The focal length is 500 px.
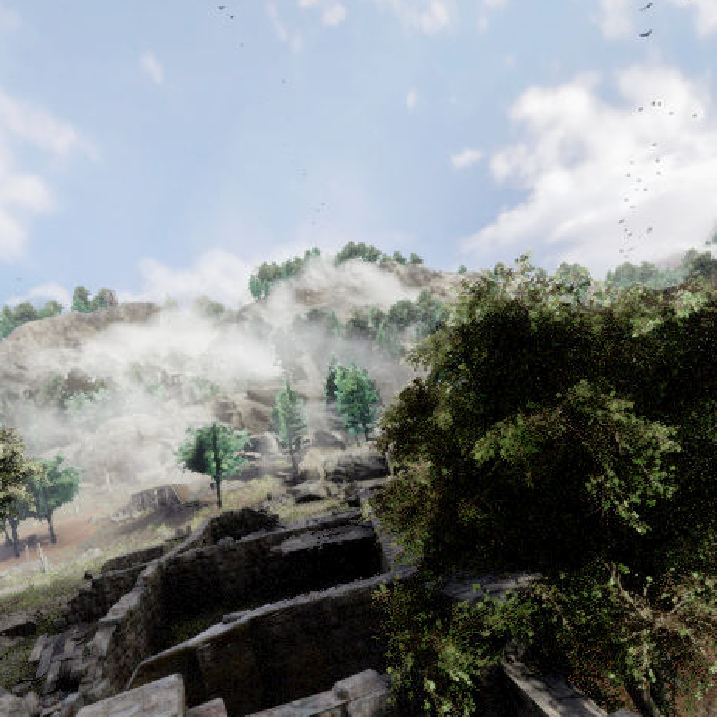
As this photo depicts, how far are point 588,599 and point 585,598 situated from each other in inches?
4.2

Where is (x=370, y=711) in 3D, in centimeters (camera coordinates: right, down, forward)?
(13, 451, 586)

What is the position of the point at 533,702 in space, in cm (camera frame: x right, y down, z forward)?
(205, 413, 562)

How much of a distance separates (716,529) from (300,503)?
41.2 m

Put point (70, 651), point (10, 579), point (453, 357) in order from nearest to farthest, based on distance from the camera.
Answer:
point (453, 357) → point (70, 651) → point (10, 579)

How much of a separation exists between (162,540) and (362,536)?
28060 mm

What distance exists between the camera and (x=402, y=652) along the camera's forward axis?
19.5 ft

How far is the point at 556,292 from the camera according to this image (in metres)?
7.05

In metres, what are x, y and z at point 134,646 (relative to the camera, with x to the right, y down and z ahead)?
(-7.69, 9.98, 15.64)

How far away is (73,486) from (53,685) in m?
43.9

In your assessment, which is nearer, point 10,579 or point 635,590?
point 635,590

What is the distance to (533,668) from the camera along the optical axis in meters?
6.32

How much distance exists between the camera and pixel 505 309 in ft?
25.8

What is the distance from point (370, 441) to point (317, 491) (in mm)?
10737

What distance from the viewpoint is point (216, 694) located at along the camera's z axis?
10894mm

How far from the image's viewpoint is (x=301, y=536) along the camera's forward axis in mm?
20631

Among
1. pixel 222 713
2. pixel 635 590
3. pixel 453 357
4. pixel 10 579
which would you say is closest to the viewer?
pixel 222 713

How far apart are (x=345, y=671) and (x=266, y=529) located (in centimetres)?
1967

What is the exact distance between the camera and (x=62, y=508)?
69254mm

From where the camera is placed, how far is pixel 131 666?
49.5 ft

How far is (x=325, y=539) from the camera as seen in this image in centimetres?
1995

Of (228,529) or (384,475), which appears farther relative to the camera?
(384,475)

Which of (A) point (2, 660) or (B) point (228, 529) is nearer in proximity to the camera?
(A) point (2, 660)
